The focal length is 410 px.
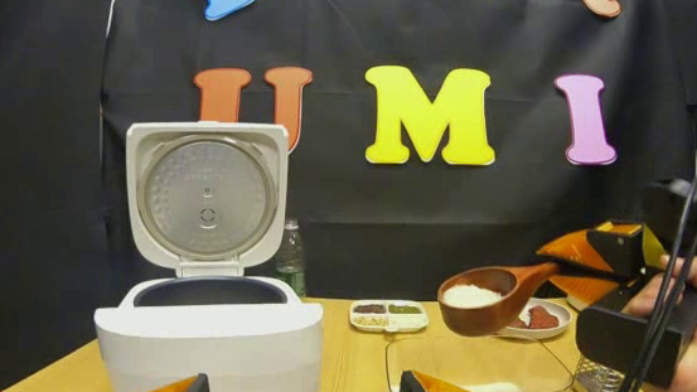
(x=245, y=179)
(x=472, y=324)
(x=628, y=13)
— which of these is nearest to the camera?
(x=472, y=324)

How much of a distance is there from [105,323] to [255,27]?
95.1 cm

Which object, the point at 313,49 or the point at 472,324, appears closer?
the point at 472,324

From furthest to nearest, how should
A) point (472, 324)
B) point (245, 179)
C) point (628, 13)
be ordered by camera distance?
point (628, 13) > point (245, 179) > point (472, 324)

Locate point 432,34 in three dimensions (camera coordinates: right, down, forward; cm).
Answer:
(23.1, -48.9, 98.2)

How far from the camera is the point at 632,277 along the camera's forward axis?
0.933ft

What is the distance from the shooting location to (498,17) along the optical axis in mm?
972

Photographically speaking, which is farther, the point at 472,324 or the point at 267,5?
the point at 267,5

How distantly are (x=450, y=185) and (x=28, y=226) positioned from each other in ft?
3.379

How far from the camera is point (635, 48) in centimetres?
90.2

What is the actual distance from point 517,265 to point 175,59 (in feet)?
3.585

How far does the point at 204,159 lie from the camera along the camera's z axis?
533 millimetres

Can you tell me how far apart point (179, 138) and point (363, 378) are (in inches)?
17.88

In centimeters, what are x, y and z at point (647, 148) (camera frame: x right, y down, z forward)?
(84.2, -15.7, 89.4)

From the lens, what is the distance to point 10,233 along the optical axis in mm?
660

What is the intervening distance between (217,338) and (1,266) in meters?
0.734

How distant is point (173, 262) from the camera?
0.533 m

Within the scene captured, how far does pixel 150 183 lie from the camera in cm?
50.9

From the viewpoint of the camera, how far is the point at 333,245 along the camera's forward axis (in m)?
0.970

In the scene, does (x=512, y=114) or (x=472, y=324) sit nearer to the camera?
(x=472, y=324)

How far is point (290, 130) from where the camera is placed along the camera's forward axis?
3.199 ft

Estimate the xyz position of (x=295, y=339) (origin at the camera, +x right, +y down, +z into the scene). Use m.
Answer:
(-0.046, 0.146, 0.337)

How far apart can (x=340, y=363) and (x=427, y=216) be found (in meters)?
0.526
